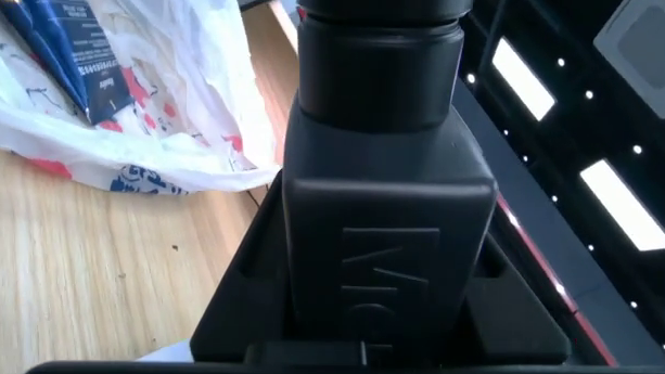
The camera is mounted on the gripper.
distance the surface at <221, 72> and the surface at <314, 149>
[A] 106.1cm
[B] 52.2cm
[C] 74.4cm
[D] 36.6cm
[D]
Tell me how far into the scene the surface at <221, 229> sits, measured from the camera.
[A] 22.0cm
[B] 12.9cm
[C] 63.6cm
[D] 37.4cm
[D]
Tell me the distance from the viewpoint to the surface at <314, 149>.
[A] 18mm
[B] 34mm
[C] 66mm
[C]
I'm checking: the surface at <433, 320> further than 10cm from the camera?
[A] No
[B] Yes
[A]
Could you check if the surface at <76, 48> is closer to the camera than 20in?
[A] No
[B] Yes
[B]
